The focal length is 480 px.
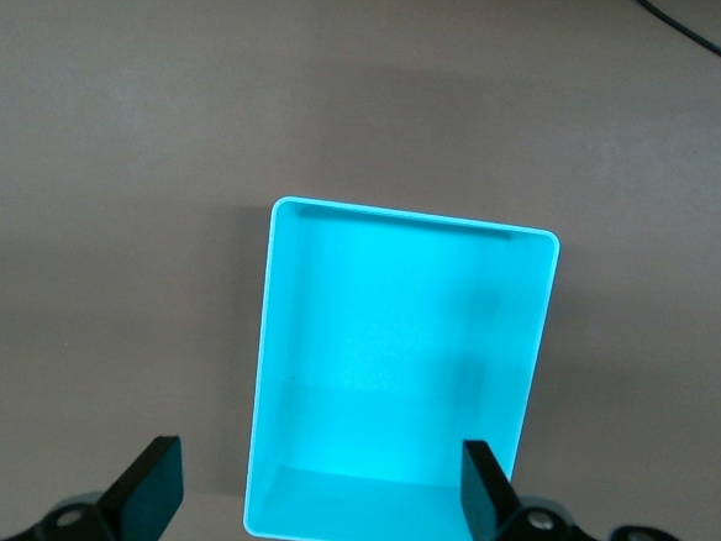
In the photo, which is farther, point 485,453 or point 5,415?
point 5,415

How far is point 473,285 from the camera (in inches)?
19.32

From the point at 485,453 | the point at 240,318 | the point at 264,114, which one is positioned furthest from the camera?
the point at 240,318

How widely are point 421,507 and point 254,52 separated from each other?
1.589 feet

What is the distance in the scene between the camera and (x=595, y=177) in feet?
1.564

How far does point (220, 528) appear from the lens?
53.9cm

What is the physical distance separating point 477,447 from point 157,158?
446 millimetres

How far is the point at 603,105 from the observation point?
0.466 metres

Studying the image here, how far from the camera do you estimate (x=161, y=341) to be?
507mm

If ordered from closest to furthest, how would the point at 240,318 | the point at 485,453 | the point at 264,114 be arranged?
the point at 485,453 < the point at 264,114 < the point at 240,318

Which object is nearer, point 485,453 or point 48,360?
point 485,453

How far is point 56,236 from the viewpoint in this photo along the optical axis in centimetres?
49.1

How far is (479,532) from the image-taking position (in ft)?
0.411

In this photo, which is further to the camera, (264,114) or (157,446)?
(264,114)

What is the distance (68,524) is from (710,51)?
596 millimetres

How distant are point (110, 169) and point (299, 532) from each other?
0.397 m

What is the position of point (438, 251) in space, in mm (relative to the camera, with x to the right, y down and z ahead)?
(79, -19, 487)

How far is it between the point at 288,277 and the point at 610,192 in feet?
1.086

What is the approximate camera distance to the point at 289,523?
1.437ft

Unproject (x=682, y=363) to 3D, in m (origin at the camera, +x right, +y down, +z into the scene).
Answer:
(0.341, 0.099, 0.503)

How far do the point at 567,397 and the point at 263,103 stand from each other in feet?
1.439

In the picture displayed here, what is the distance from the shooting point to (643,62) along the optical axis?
46.0 cm

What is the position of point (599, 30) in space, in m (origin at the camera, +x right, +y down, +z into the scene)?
(0.228, -0.229, 0.456)
